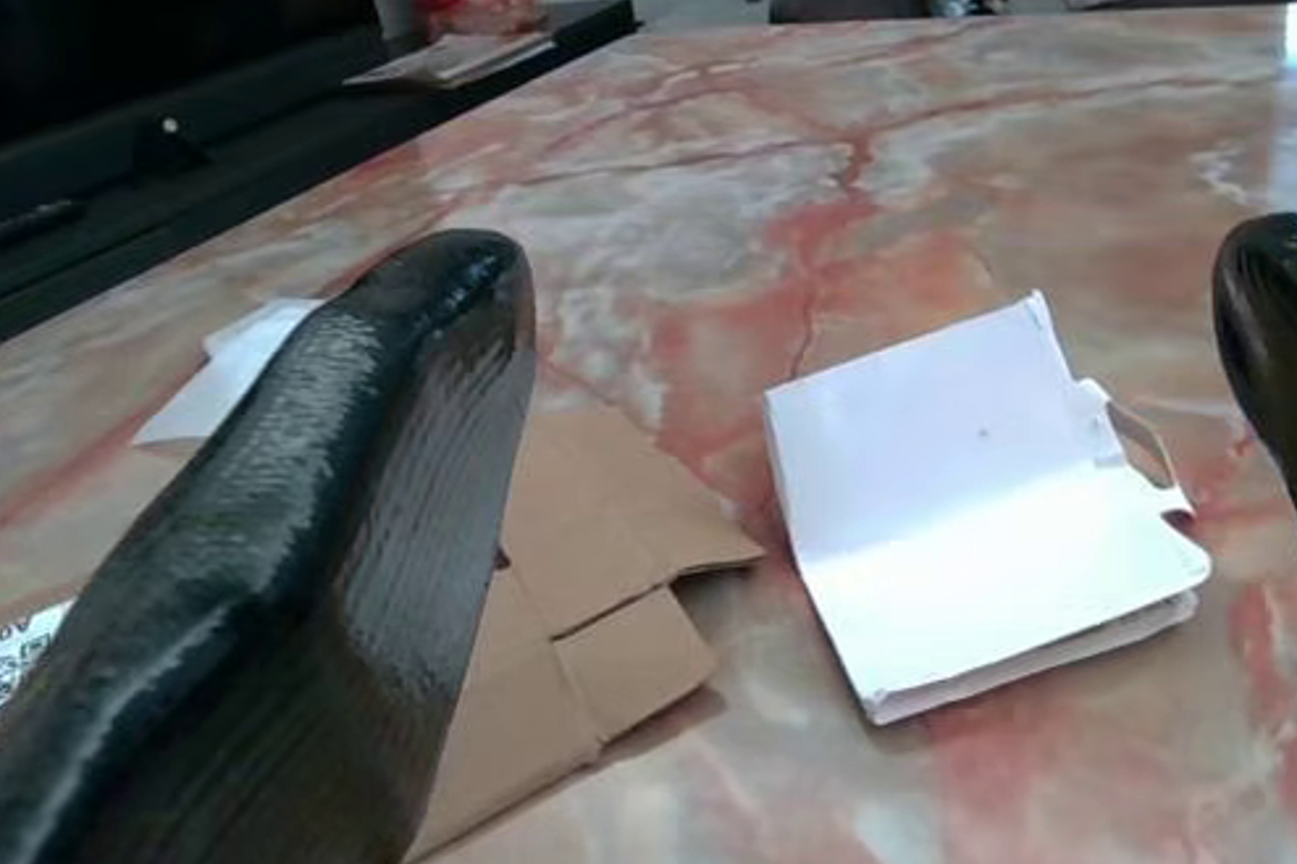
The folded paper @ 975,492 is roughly 93 millimeters across.
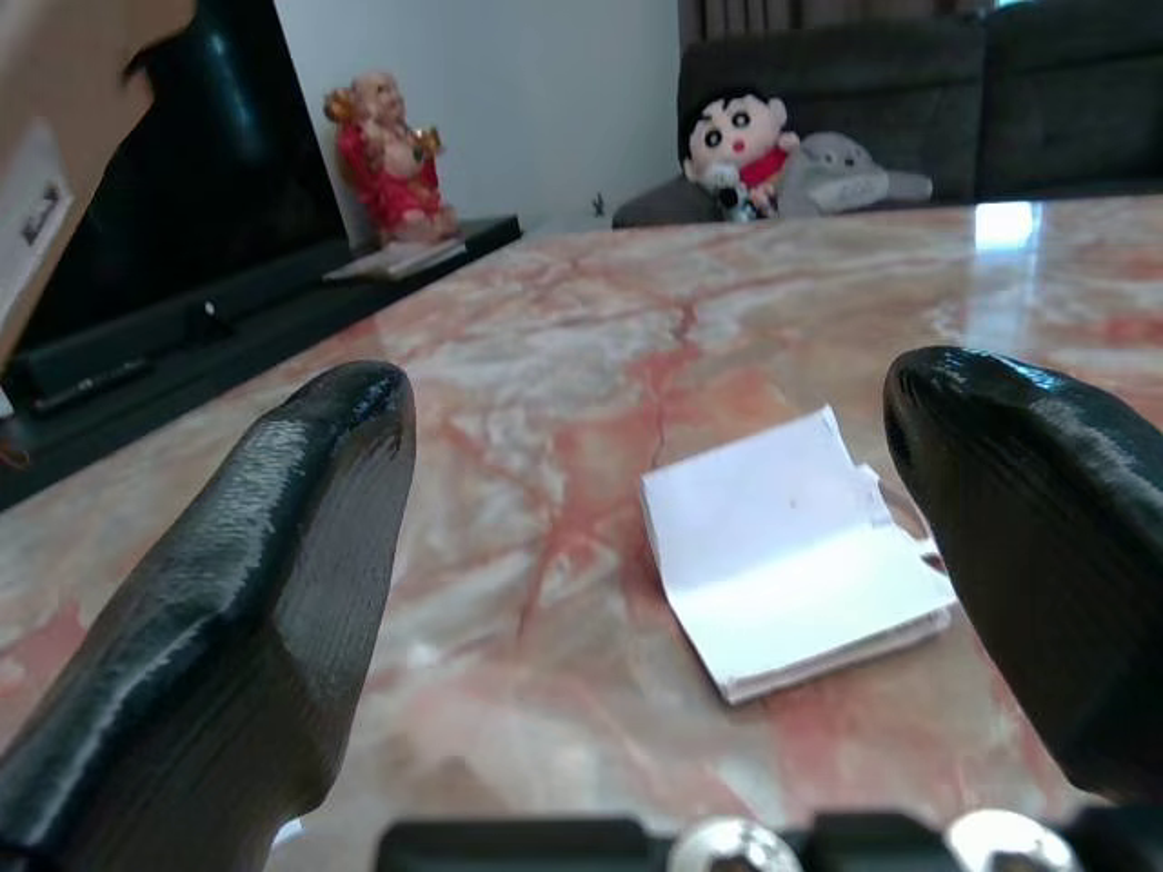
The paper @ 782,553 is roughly 92 millimeters across.
